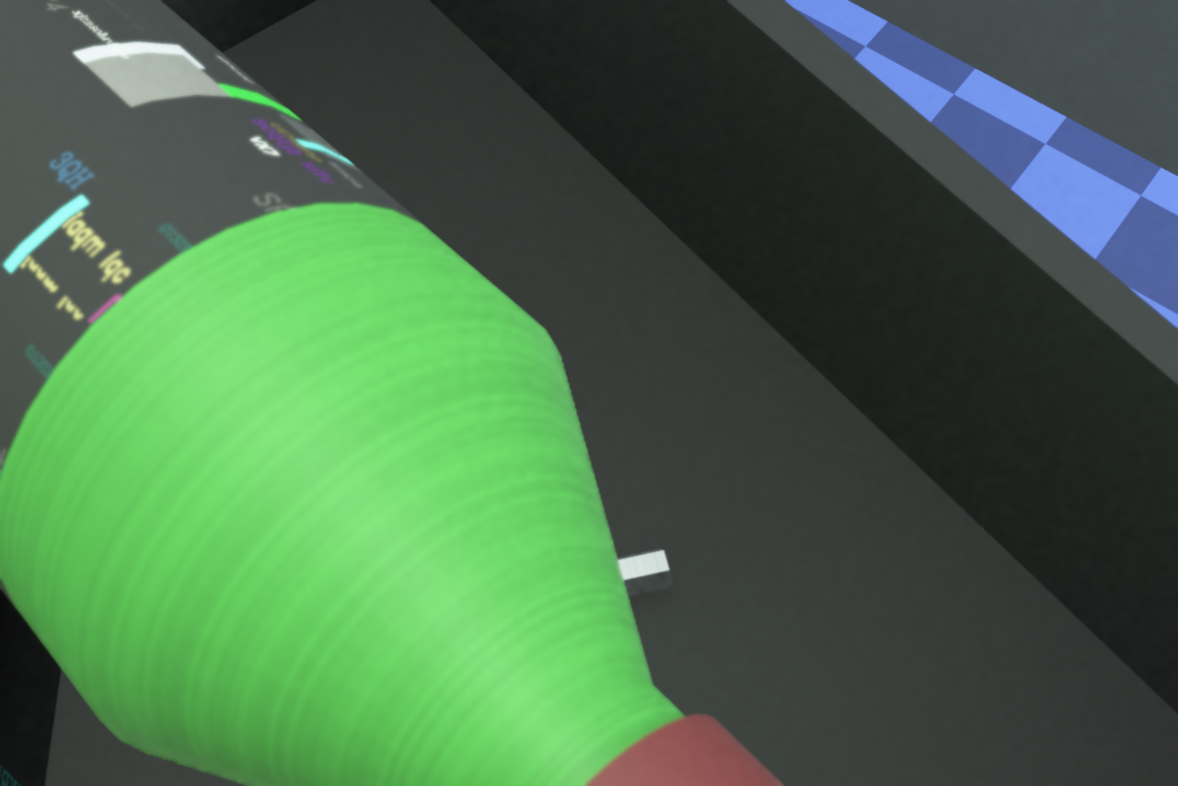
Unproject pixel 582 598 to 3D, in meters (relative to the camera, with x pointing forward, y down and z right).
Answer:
(0.166, 0.022, -0.001)

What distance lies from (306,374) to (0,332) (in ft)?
0.128

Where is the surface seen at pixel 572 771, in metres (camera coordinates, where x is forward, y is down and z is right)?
(0.155, 0.037, -0.002)

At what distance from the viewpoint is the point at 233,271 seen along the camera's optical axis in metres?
0.171

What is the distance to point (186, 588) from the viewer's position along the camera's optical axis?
0.161 meters

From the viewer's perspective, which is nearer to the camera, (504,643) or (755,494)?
(504,643)

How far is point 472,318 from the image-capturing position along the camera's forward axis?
6.92 inches

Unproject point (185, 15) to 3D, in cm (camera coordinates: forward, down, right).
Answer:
(33.4, -8.0, -8.6)

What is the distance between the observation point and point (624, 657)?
16.7 centimetres

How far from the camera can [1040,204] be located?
336 millimetres

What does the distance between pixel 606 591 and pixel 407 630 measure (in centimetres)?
2.4

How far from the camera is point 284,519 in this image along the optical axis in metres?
0.159

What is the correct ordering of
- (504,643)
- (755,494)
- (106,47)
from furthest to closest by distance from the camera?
(755,494) > (106,47) > (504,643)

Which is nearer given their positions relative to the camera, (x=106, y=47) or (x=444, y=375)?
(x=444, y=375)

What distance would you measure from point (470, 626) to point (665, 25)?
0.155 metres

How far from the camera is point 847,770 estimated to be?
10.62 inches

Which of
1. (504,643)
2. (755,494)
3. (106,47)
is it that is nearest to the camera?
(504,643)

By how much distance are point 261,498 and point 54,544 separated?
0.085 ft

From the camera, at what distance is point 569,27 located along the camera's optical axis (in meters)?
0.312

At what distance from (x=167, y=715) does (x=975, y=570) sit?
0.167 metres

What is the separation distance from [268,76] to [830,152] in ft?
0.466

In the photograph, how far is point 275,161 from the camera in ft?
0.616

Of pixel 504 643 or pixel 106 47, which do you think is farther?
pixel 106 47
